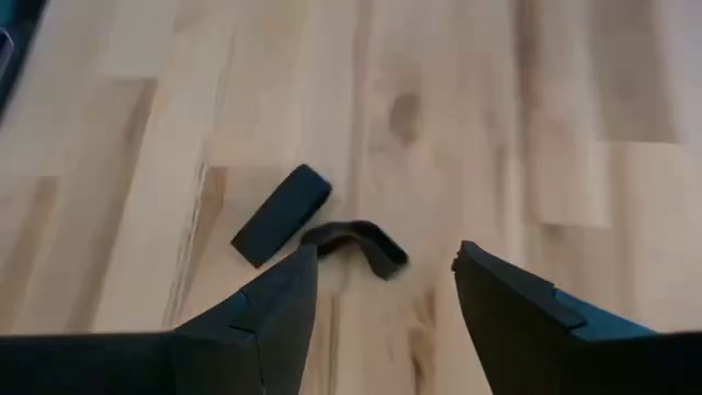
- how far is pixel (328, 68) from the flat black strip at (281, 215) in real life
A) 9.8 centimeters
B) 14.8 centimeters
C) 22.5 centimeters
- A) 9.8 centimeters
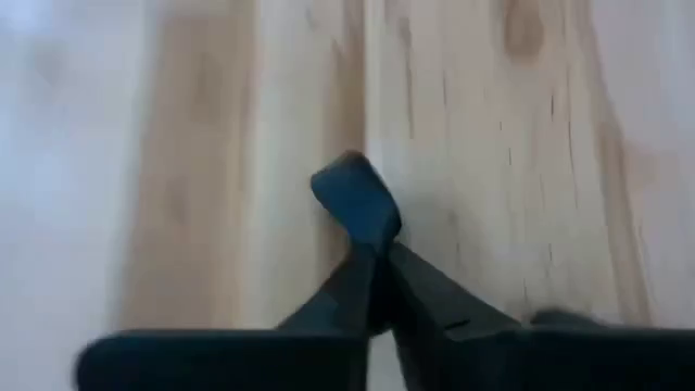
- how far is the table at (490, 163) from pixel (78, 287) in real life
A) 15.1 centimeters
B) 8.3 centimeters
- A) 15.1 centimeters
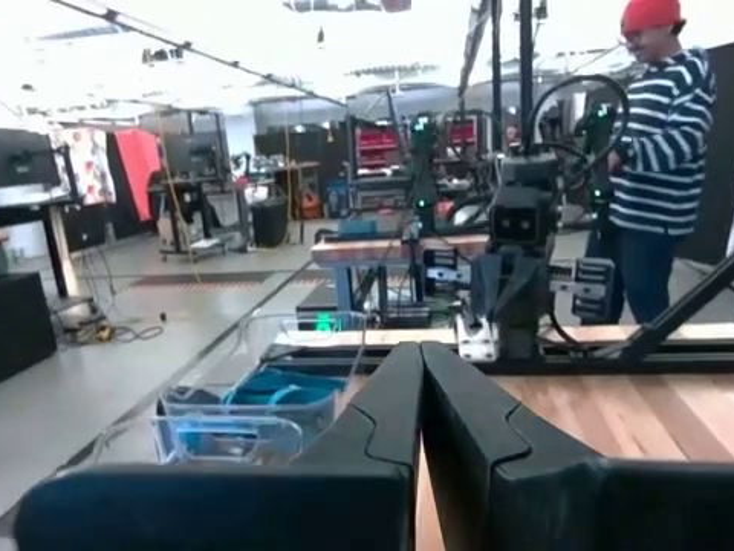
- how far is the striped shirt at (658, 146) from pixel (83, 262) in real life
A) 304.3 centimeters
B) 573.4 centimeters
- B) 573.4 centimeters
